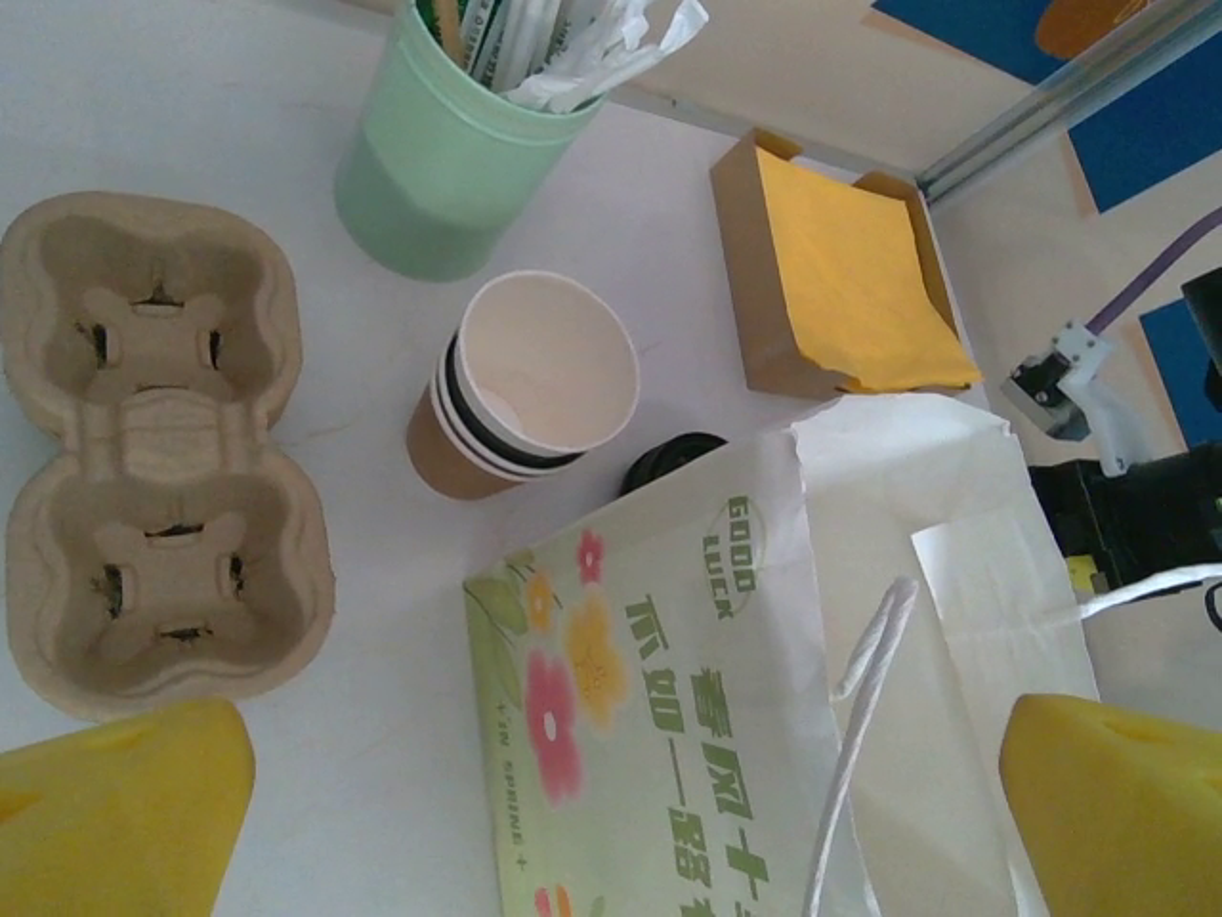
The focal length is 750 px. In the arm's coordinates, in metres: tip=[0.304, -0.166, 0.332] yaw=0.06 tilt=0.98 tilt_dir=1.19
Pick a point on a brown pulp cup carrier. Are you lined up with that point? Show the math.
Brown pulp cup carrier: at (167, 564)
Going straight down, the gripper lands at: (261, 766)
Error right in the image: about -0.054 m
Error up in the image: about 0.078 m
Image right, in the arm's axes = (cos(yaw), sin(yaw)) = (cos(0.06), sin(0.06)) = (0.998, 0.060)
Image up, in the arm's axes = (-sin(yaw), cos(yaw)) = (-0.060, 0.998)
Move = error right * image right + error up * image up = -0.054 * (0.998, 0.060) + 0.078 * (-0.060, 0.998) = (-0.059, 0.075) m
Target = tip + move = (0.304, -0.166) + (-0.059, 0.075) = (0.245, -0.091) m
Distance to move = sqrt((-0.059)^2 + 0.075^2) = 0.095 m
Lined up (within 0.02 m)? 0.095 >= 0.02, so no
